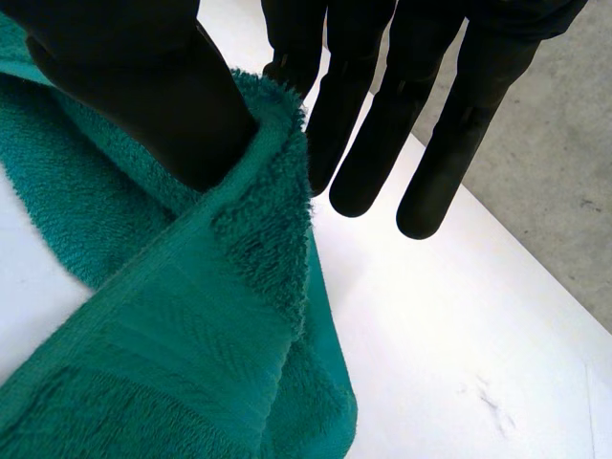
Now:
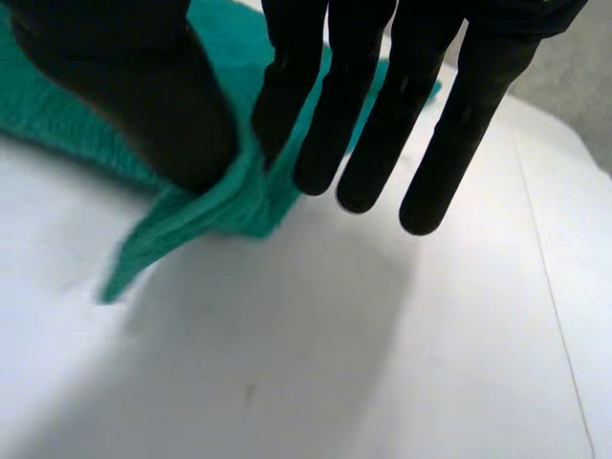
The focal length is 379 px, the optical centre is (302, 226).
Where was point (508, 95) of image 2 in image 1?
[585, 309]
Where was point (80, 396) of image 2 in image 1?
out of view
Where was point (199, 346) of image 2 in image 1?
out of view
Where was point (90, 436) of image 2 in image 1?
out of view
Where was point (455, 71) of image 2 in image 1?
[542, 269]
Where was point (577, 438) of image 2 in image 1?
out of view
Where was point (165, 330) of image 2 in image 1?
out of view
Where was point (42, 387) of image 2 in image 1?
out of view
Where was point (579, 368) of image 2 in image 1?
out of view
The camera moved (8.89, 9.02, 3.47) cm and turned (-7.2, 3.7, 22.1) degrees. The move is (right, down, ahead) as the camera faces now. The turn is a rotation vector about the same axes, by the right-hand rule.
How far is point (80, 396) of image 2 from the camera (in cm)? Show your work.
Match in image 1: out of view, so can't triangulate
Depth by eye ~ 10.9 cm
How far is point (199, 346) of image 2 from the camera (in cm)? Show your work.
Match in image 1: out of view, so can't triangulate
Depth by eye ~ 13.1 cm
